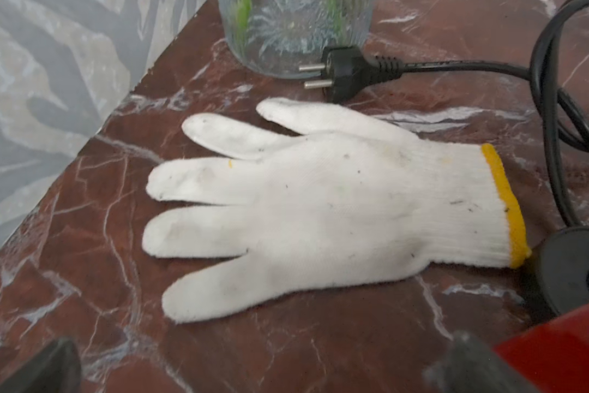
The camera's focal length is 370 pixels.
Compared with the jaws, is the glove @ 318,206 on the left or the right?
Easy: right.
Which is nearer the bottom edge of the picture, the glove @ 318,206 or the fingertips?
The fingertips are nearer the bottom of the picture than the glove @ 318,206.
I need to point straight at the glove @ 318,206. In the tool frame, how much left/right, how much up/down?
You'd move 3.3 centimeters right and 3.7 centimeters down.
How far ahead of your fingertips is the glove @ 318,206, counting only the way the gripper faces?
It's 11.1 centimeters.
